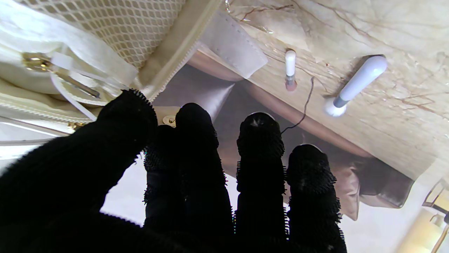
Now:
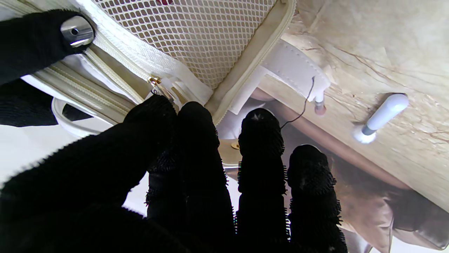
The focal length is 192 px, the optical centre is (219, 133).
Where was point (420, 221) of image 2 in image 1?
[381, 185]
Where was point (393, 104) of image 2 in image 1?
[369, 69]
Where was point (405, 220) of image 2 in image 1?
[369, 186]
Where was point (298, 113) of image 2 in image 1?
[268, 92]
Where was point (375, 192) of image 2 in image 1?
[343, 163]
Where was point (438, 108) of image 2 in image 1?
[417, 68]
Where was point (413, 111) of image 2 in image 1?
[388, 76]
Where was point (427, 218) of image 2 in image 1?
[387, 182]
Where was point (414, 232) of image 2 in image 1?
[377, 195]
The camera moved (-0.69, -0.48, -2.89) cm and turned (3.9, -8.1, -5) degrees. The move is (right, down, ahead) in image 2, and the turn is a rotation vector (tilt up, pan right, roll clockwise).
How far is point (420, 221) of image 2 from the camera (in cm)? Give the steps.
Match in image 1: (381, 185)
Lens distortion: too large to triangulate
Depth ≈ 46.5 cm
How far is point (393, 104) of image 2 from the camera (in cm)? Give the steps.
Match in image 1: (369, 69)
Lens distortion: small
With the camera's turn undone = (369, 69) rotated by (-3.9, 8.1, 5) degrees = (420, 92)
Shift in x = 420 - 393 = 27 px
Pixels from centre = 420 - 219 = 201 px
Depth = (focal length × move right - pixels from centre × move ahead) / shift = (192 × (-0.69) - 201 × (-2.89)) / 27 = (-132.48 - (-580.89)) / 27 = 448.41 / 27 = 16.6 cm
